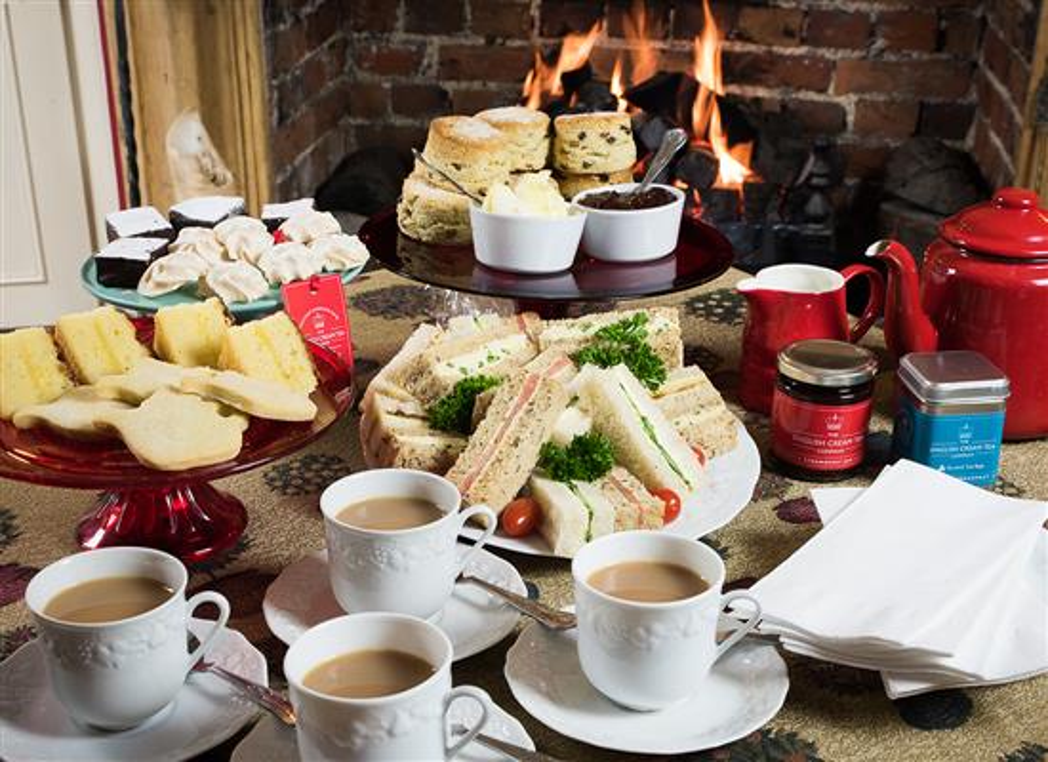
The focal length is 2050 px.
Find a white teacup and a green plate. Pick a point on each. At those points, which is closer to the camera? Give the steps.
White teacup: at (119, 646), depth ≈ 116.6 cm
Green plate: at (183, 296), depth ≈ 158.7 cm
Comparison: 116.6 < 158.7
Closer: white teacup
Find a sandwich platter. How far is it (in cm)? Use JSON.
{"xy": [563, 414], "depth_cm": 146.3}
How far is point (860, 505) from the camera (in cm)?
141.2
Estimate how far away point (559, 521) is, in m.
1.381
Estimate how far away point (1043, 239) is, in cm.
154.0
